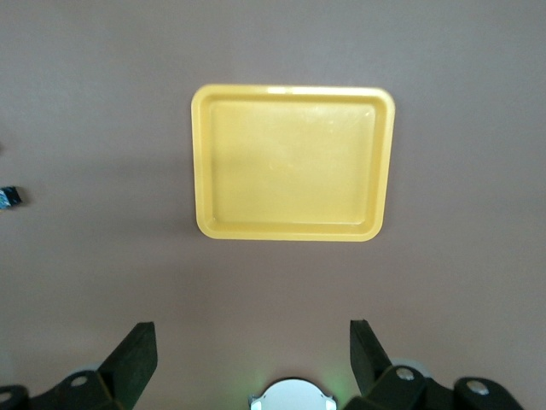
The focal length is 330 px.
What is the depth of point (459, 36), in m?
0.523
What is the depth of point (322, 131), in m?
0.574
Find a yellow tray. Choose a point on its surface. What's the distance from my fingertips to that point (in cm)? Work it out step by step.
Where the fingertips would meet: pixel (253, 326), depth ~ 16.4 cm
Yellow tray: pixel (291, 160), depth ~ 58.9 cm
Forward = object depth - fingertip depth = 58.9 - 16.4 = 42.5 cm
Right of the fingertips ~ 4.0 cm
Down from the fingertips ~ -14.2 cm
Total distance = sqrt(forward**2 + right**2 + down**2) = sqrt(42.5**2 + 4.0**2 + (-14.2)**2) = 45.0 cm
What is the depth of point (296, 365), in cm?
70.8
